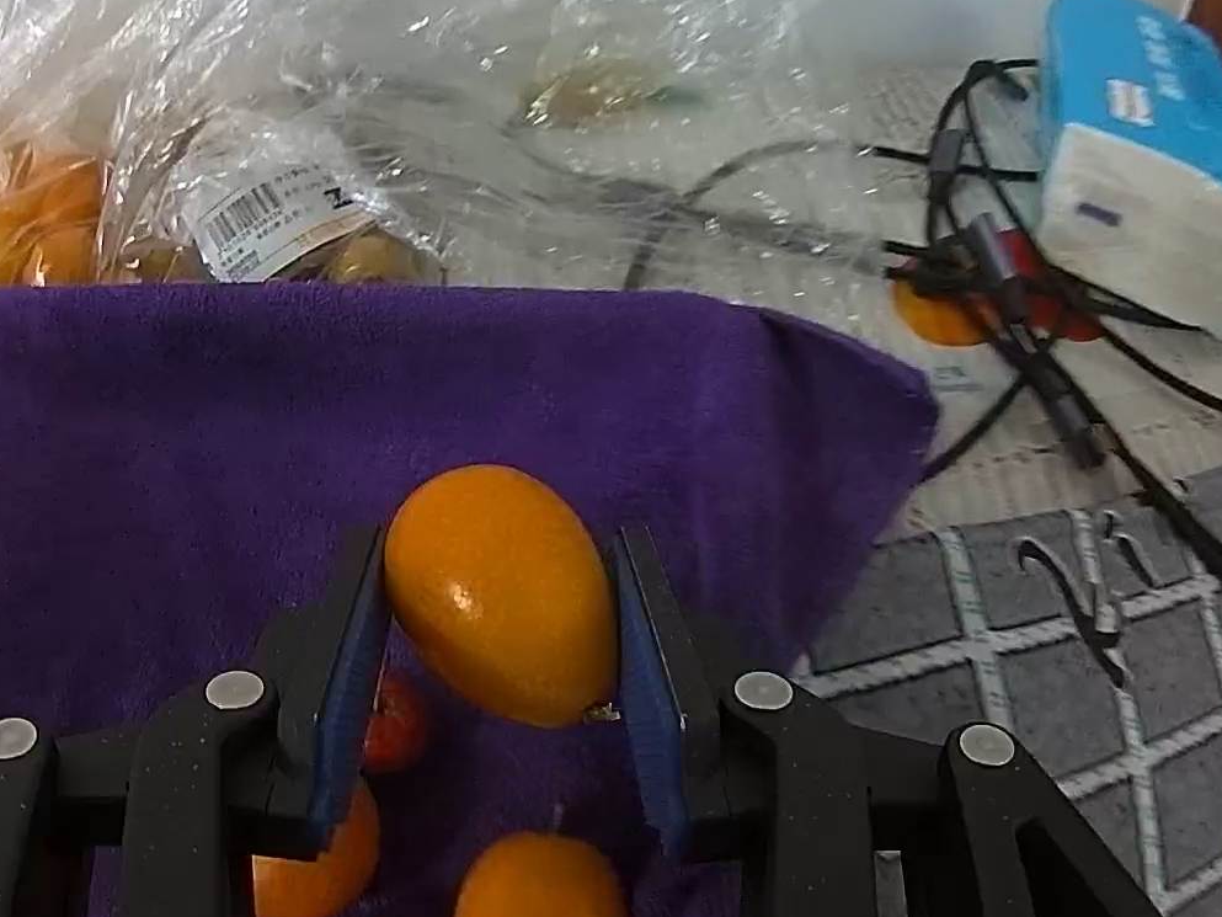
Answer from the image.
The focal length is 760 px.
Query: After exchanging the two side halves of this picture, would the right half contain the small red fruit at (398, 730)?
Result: yes
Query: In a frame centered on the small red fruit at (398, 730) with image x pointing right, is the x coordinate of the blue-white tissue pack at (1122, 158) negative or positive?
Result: positive
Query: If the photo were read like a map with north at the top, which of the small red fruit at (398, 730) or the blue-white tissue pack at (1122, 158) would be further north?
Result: the blue-white tissue pack
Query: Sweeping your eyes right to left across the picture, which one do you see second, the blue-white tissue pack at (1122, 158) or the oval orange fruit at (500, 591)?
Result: the oval orange fruit
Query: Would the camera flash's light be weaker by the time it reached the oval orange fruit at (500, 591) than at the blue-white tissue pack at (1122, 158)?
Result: no
